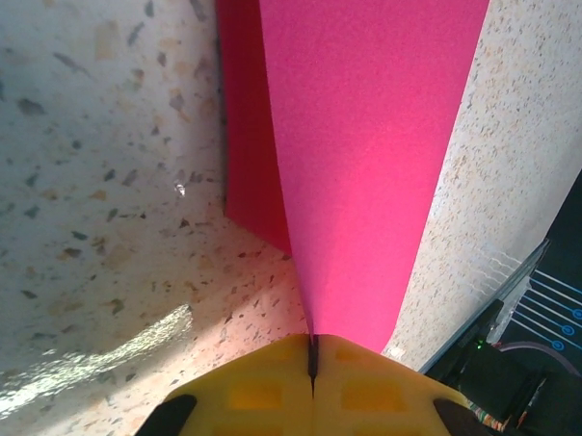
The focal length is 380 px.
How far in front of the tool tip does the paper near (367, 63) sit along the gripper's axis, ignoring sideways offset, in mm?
Estimated 31 millimetres.

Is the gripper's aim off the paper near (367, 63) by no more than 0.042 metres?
Nope

